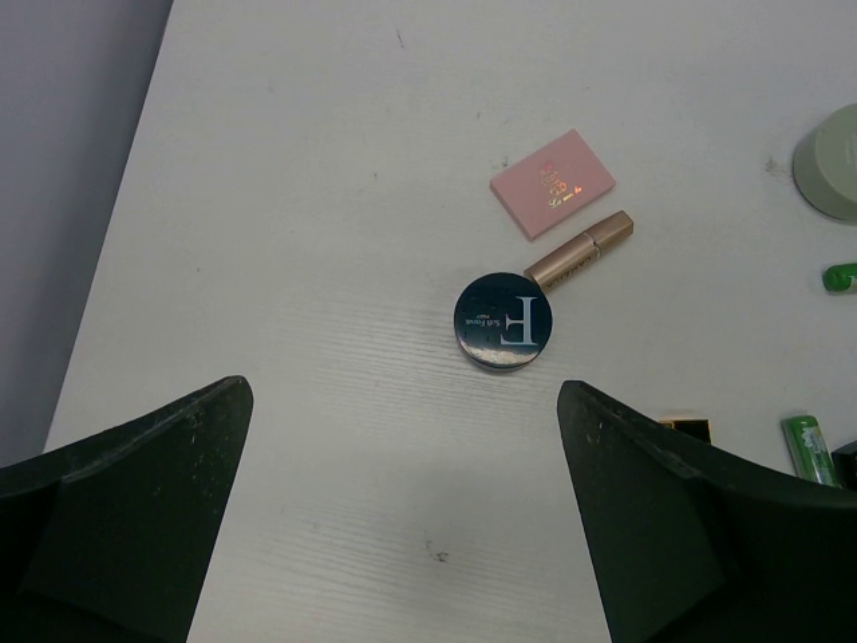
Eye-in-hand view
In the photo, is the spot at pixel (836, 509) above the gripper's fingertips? No
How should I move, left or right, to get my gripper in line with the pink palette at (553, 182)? Right
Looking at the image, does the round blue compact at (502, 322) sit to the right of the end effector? Yes
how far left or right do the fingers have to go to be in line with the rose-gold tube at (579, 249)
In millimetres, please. Right: 109mm
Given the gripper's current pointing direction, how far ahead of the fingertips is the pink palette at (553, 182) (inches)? ~9.2in
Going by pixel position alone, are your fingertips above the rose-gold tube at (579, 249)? No
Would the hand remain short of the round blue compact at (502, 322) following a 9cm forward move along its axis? Yes
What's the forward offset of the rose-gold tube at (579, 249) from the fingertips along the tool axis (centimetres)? ~18.1cm
